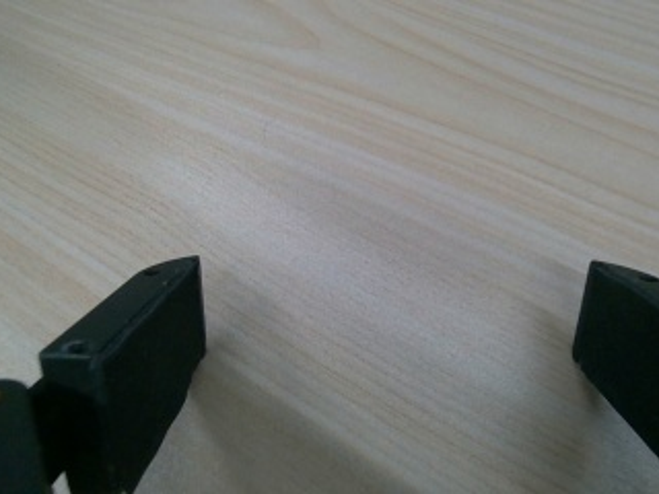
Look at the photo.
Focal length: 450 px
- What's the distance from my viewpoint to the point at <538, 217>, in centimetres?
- Somewhere near 11.7 cm.
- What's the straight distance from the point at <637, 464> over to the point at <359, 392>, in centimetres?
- Best guess: 5.9 cm.
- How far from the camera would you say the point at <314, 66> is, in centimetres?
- Roughly 14.7 cm.
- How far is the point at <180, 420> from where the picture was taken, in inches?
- Estimated at 3.8 in.
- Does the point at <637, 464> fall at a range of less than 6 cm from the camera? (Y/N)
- N
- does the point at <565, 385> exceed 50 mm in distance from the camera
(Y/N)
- Y
